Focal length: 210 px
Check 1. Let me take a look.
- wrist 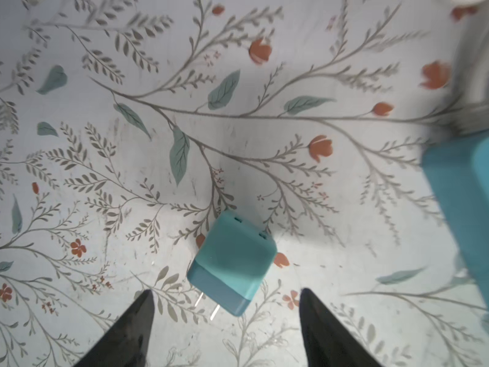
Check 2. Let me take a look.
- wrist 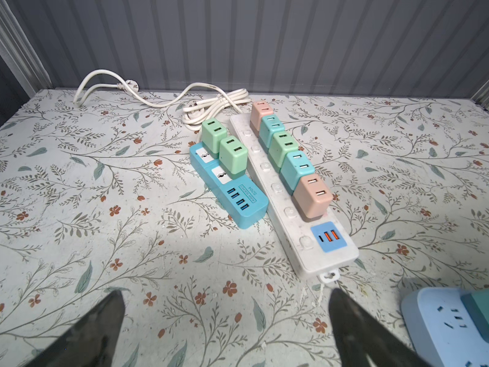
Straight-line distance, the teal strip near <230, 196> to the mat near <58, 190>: 27 centimeters.
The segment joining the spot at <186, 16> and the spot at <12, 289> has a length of 53 centimeters.
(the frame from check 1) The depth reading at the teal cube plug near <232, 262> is 12 centimeters.
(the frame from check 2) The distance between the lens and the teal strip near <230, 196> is 29 centimeters.
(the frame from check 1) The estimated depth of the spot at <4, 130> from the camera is 17 centimeters.
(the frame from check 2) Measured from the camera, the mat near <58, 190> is 30 centimeters away.
